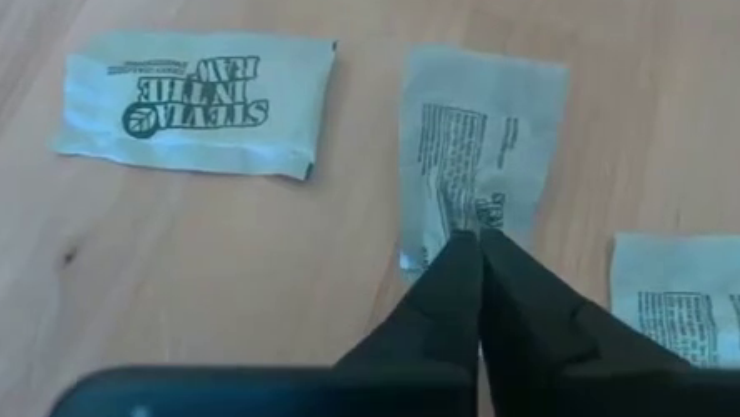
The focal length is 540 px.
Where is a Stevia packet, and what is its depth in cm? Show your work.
Position in the image: (197, 102)
Endpoints: (63, 88), (322, 110)
Apparent size = sqrt((322 - 63)^2 + (110 - 88)^2) = 260 px
Real size: about 6.1 cm
Depth = focal length * real size / apparent size = 540 * 6.1 / 260 = 12.7 cm
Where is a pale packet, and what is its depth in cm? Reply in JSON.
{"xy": [477, 147], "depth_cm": 11.5}
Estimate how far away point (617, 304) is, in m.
0.108
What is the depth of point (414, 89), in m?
0.118
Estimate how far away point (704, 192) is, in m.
0.116
